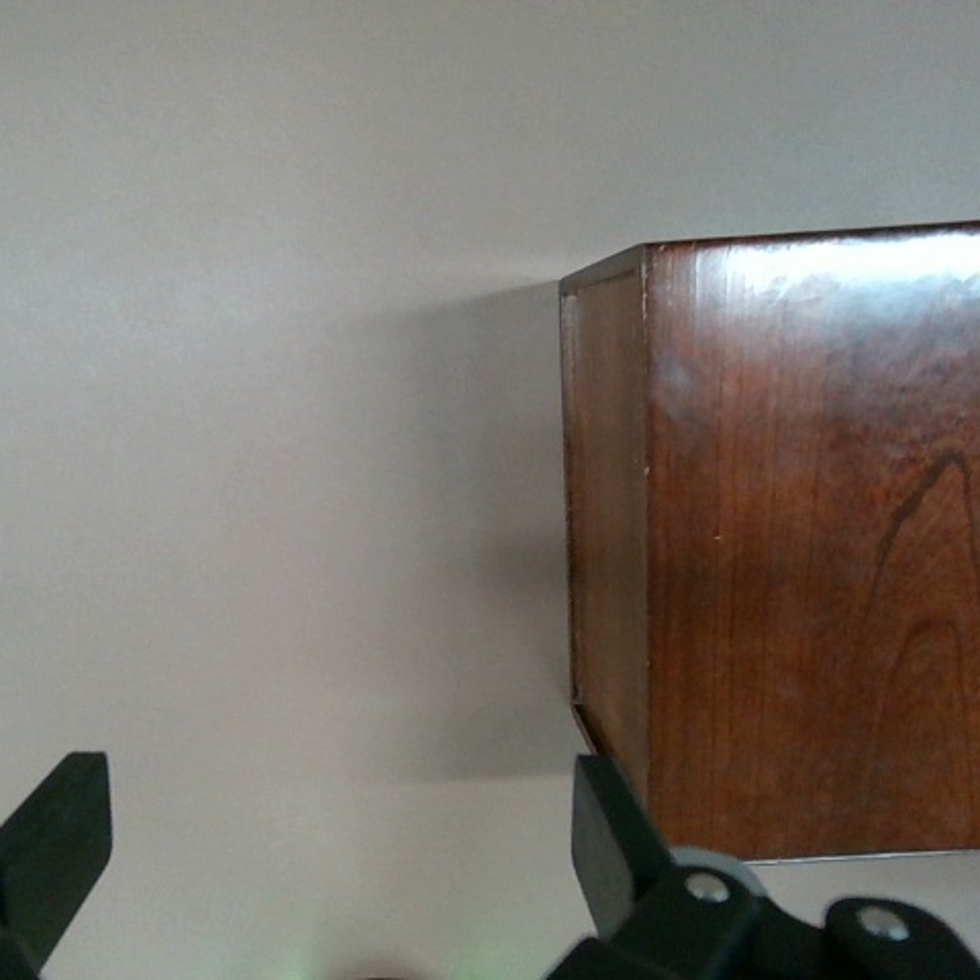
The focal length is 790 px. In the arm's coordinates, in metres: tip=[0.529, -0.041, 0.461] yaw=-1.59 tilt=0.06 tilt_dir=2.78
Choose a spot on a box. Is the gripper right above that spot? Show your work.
Box: pixel (834, 531)
Going straight down, the gripper lands at: (388, 494)
Gap right in the image ~ 0.237 m
Gap up in the image ~ 0.007 m (as if seen from straight overhead; perspective puts the point's pixel below the landing spot)
Image right, in the arm's axes = (cos(yaw), sin(yaw)) = (cos(-1.59), sin(-1.59)) = (-0.019, -1.000)
Image up, in the arm's axes = (-sin(yaw), cos(yaw)) = (1.000, -0.019)
Move = gap right * image right + gap up * image up = 0.237 * (-0.019, -1.000) + 0.007 * (1.000, -0.019) = (0.002, -0.237) m
New position = tip + move = (0.529, -0.041) + (0.002, -0.237) = (0.531, -0.278) m
Length of the move = sqrt(0.002**2 + (-0.237)**2) = 0.237 m
Lined up (within 0.02 m)? 0.237 >= 0.02, so no
